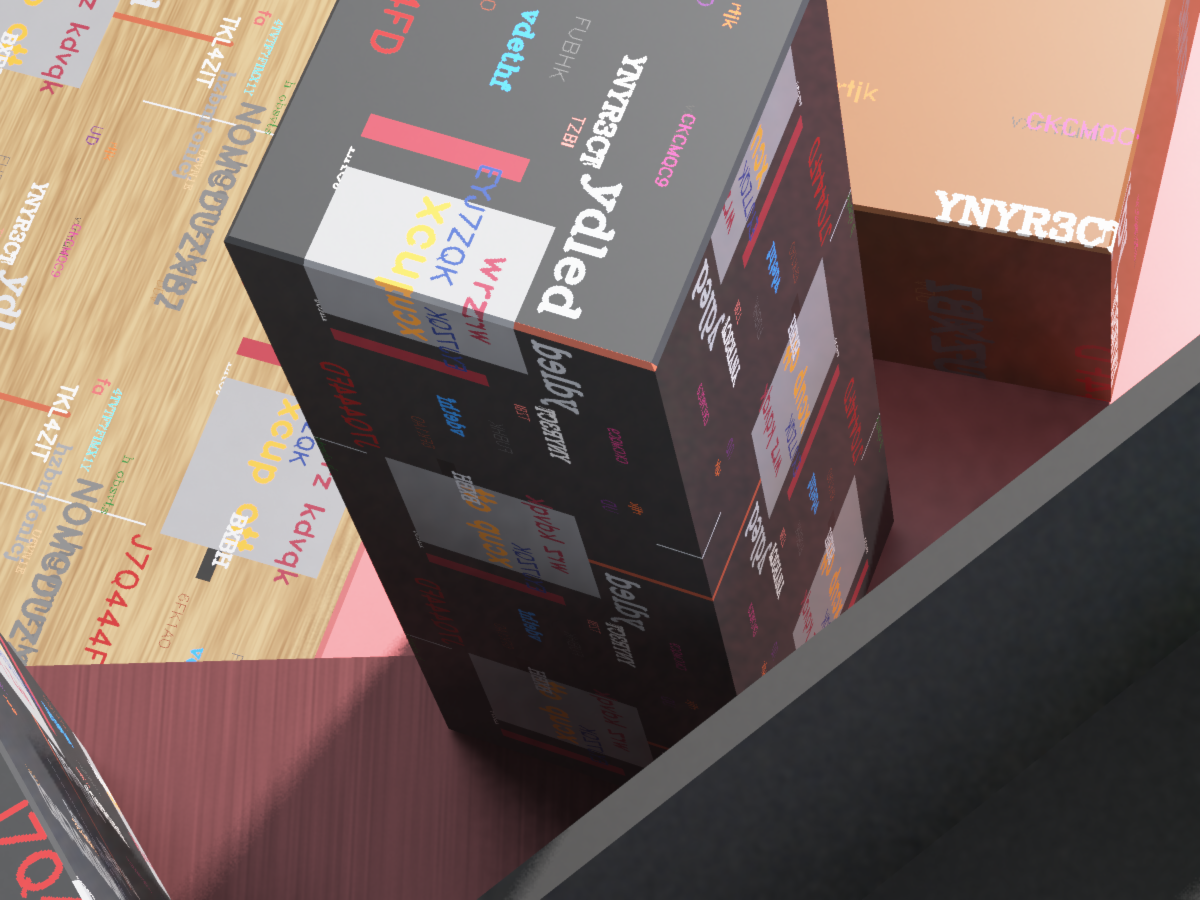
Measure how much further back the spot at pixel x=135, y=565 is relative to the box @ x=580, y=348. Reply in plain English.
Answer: Just about 49.1 inches.
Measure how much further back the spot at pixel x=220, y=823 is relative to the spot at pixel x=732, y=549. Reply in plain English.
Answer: Just about 4.8 inches.
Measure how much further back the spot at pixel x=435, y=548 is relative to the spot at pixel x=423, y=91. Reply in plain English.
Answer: Just about 3.3 inches.
